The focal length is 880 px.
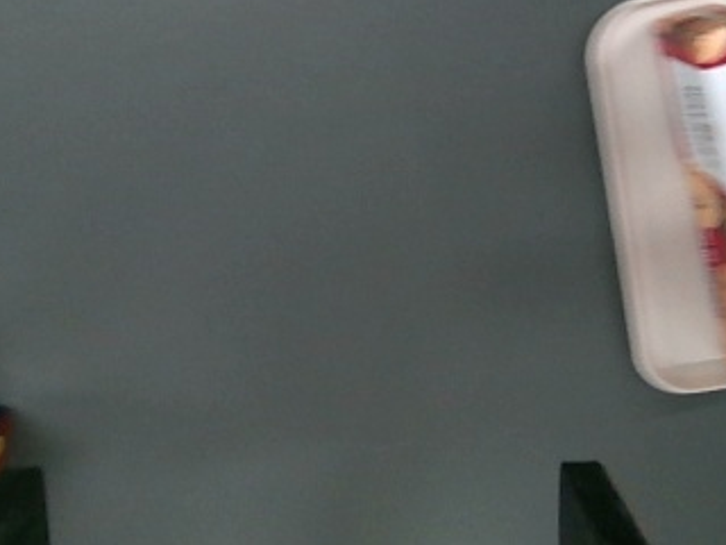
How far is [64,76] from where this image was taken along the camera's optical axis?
21.78 inches

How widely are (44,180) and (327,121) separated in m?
0.196

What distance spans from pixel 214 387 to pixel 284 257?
0.113 m

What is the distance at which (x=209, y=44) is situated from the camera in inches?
21.17

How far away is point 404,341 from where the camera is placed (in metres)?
0.603

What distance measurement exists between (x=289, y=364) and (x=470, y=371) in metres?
0.125

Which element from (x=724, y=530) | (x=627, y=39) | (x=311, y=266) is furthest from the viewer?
(x=724, y=530)

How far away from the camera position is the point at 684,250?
561 millimetres

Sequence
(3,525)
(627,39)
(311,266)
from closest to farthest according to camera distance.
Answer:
1. (3,525)
2. (627,39)
3. (311,266)

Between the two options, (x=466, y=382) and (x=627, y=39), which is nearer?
(x=627, y=39)

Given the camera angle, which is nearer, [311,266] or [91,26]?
[91,26]

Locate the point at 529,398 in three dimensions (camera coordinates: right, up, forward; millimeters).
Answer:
(114, -85, 612)

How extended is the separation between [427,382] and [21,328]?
28.8 centimetres

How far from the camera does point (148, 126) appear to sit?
56.1 centimetres

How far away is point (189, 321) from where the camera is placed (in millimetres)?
612

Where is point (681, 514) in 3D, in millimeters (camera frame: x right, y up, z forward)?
(224, -168, 637)

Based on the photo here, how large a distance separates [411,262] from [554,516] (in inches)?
8.56

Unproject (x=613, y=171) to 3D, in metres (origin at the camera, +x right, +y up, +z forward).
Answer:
(0.156, 0.063, 0.543)

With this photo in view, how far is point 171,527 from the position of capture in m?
0.679

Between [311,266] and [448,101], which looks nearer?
[448,101]

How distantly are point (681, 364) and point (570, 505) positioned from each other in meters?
0.486

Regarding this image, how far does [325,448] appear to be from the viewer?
2.102 feet

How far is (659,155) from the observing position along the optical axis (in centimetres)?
53.9
